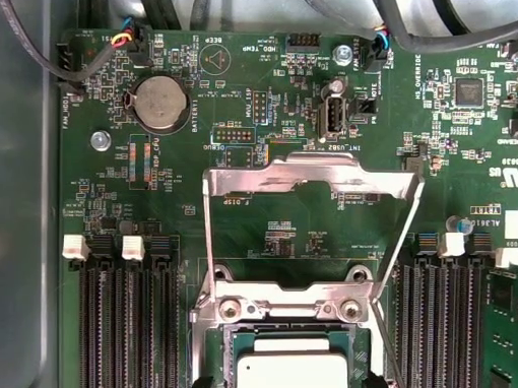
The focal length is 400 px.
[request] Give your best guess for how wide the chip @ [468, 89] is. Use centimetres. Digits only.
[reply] 1.1
